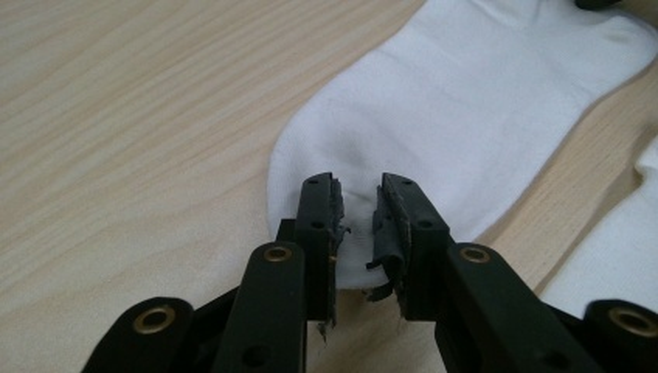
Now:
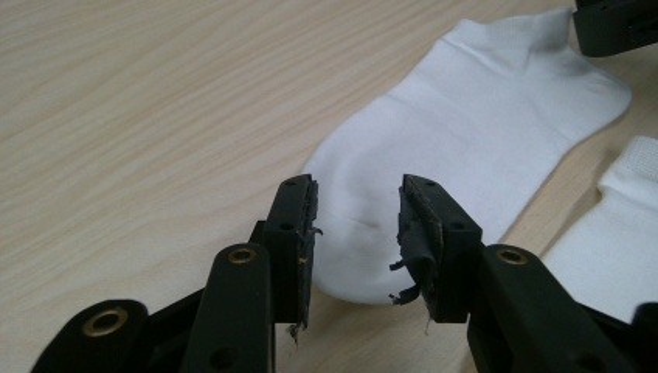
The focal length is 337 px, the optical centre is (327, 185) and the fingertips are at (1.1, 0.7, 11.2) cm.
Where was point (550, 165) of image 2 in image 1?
[570, 120]
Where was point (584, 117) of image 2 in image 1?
[606, 68]
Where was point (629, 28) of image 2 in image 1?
out of view
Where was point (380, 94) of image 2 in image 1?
[371, 49]
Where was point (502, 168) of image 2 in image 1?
[512, 128]
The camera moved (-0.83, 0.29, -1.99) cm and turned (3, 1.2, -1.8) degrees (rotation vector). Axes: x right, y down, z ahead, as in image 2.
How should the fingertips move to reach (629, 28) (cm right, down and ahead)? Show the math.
Match in image 1: out of view, so can't triangulate
Depth ≈ 14.3 cm
Right of the camera = (x - centre x) * depth / focal length = (629 - 327) * 14.3 / 337 = 12.8 cm
Down from the camera = (y - centre y) * depth / focal length = (28 - 185) * 14.3 / 337 = -6.7 cm
Offset = (right, down, depth) - fingertips = (12.8, -6.7, 14.3) - (1.1, 0.7, 11.2) = (11.7, -7.4, 3.1) cm
Would closing now pinch that exact spot? no
